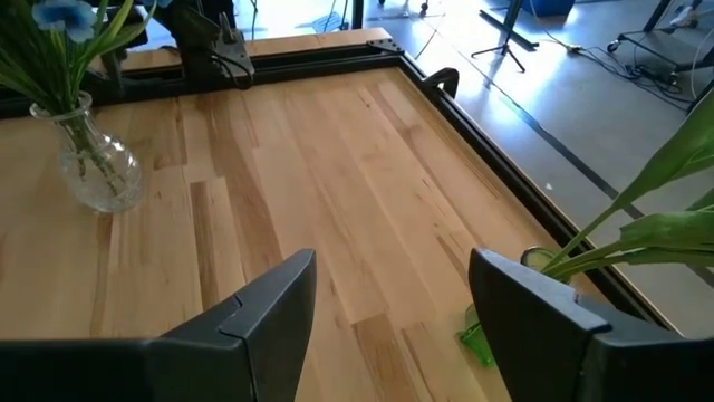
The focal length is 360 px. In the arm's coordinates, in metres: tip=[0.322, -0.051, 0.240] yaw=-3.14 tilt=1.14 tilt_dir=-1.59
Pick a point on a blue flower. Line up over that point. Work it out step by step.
Blue flower: at (68, 16)
Spot straight below the gripper: below the image
Gap right in the image ≈ -0.222 m
Gap up in the image ≈ 0.207 m
Image right, in the arm's axes = (cos(yaw), sin(yaw)) = (cos(-3.14), sin(-3.14)) = (-1.000, -0.002)
Image up, in the arm's axes = (-sin(yaw), cos(yaw)) = (0.002, -1.000)
Move = gap right · image right + gap up · image up = -0.222 · (-1.000, -0.002) + 0.207 · (0.002, -1.000) = (0.222, -0.207) m
Goal = tip + move = (0.322, -0.051) + (0.222, -0.207) = (0.544, -0.258) m
Length of the move = √(0.222² + (-0.207)²) = 0.304 m
Lined up before moving (within 0.02 m)? 0.304 ≥ 0.02, so no
